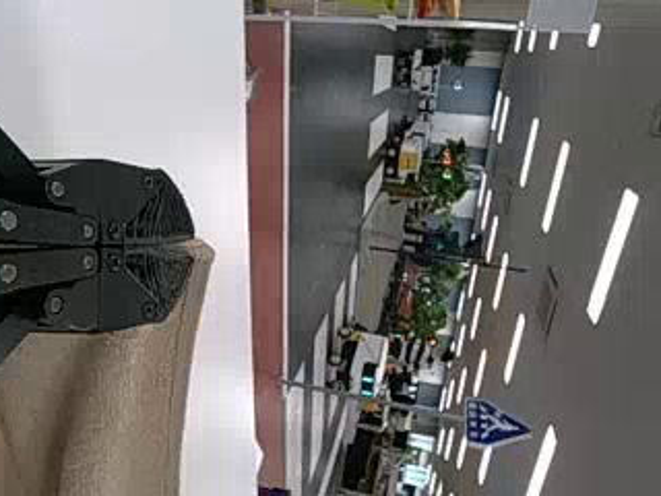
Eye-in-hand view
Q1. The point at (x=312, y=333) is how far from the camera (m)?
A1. 4.68 meters.

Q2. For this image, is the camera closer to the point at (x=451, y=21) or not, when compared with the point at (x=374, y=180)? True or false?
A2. True.

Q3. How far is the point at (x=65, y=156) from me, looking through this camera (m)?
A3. 0.31 meters.

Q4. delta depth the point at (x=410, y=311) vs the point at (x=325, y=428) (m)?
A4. 5.44 meters.

